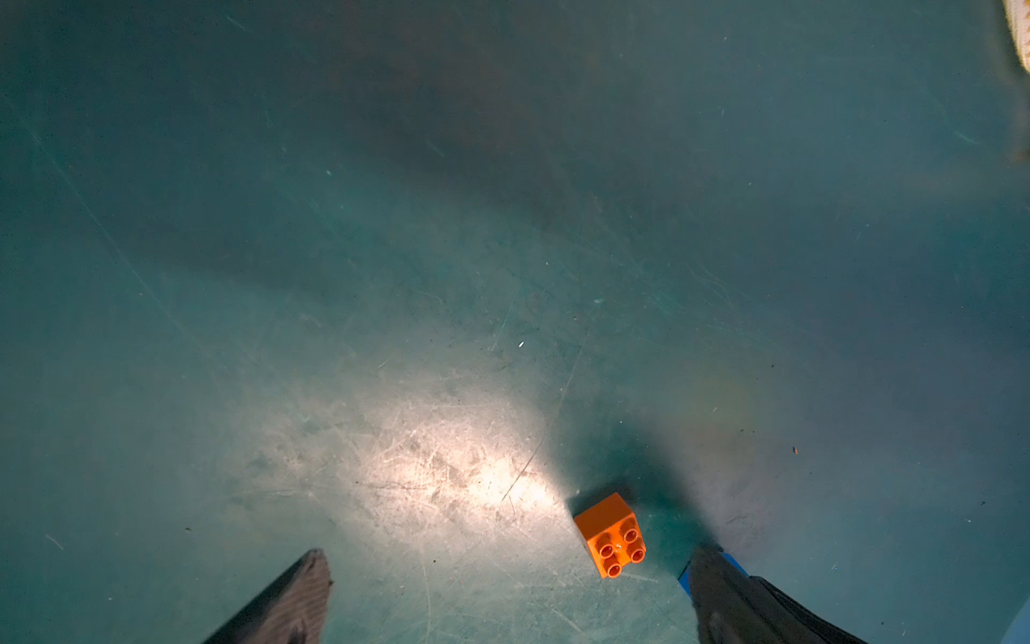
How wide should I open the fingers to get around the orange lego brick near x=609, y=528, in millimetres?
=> 32
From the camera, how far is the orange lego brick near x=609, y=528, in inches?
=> 8.1
